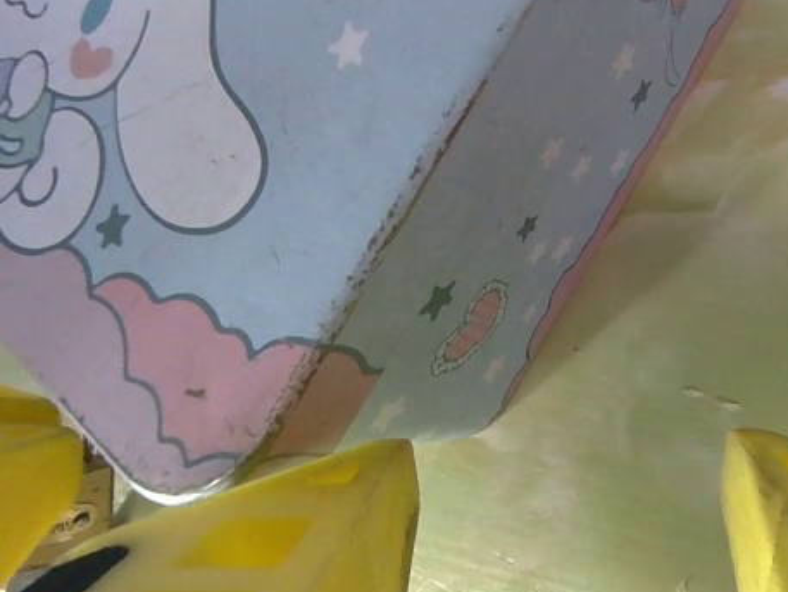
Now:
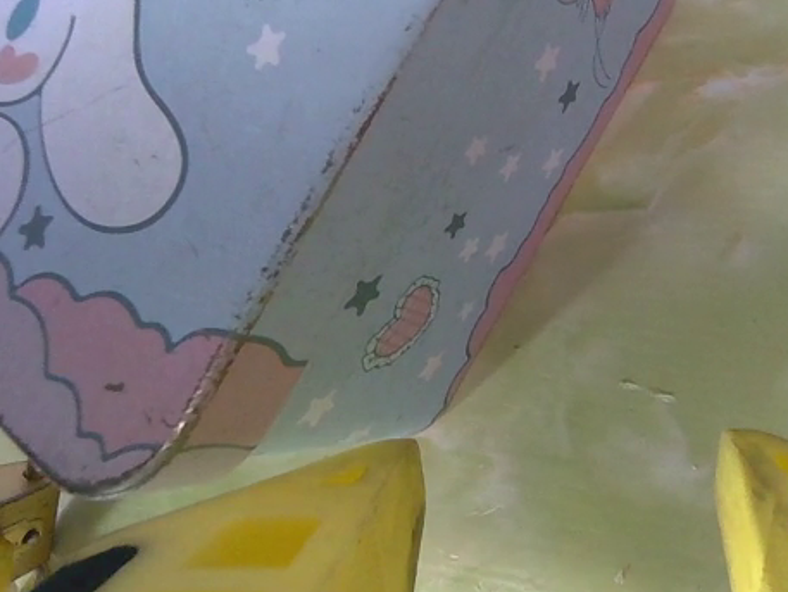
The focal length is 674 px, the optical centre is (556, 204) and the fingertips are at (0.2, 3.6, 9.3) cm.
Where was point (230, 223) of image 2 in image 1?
[313, 228]
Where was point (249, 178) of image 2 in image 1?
[332, 182]
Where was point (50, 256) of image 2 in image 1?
[128, 255]
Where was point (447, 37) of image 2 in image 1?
[537, 38]
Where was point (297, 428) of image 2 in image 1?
[368, 434]
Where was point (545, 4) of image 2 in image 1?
[628, 2]
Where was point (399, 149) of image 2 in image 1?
[483, 153]
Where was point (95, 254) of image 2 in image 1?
[174, 255]
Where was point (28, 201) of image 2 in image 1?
[105, 198]
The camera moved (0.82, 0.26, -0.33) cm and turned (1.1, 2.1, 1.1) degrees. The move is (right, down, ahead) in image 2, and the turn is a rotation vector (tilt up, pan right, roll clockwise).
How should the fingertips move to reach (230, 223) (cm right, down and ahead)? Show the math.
In image 1: (313, 228)
Lens distortion: small
With the camera's turn undone = (313, 228) rotated by (-1.1, -2.1, -1.1) degrees = (285, 246)
Shift in x = 285 − 230 = 55 px
Pixels from centre = 285 − 556 = -271 px
Depth = (focal length × move right − pixels from centre × move ahead) / shift = (674 × 0.82 − (-271) × (-0.33)) / 55 = (552.68 − 89.43) / 55 = 463.25 / 55 = 8.4 cm
Right of the camera = (x − centre x) × depth / focal length = (230 − 556) × 8.4 / 674 = -4.1 cm
Down from the camera = (y − centre y) × depth / focal length = (223 − 204) × 8.4 / 674 = 0.2 cm
Offset = (right, down, depth) − fingertips = (-4.1, 0.2, 8.4) − (0.2, 3.6, 9.3) = (-4.3, -3.4, -0.9) cm
Is that point where the fingertips would close? no
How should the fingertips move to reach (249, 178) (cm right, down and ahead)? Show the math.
In image 1: (332, 182)
Lens distortion: small
With the camera's turn undone = (332, 182) rotated by (-1.1, -2.1, -1.1) degrees = (304, 199)
Shift in x = 304 − 249 = 55 px
Pixels from centre = 304 − 556 = -252 px
Depth = (focal length × move right − pixels from centre × move ahead) / shift = (674 × 0.82 − (-252) × (-0.33)) / 55 = (552.68 − 83.16) / 55 = 469.52 / 55 = 8.5 cm
Right of the camera = (x − centre x) × depth / focal length = (249 − 556) × 8.5 / 674 = -3.9 cm
Down from the camera = (y − centre y) × depth / focal length = (178 − 204) × 8.5 / 674 = -0.3 cm
Offset = (right, down, depth) − fingertips = (-3.9, -0.3, 8.5) − (0.2, 3.6, 9.3) = (-4.1, -3.9, -0.8) cm
Is that point where the fingertips would close? no
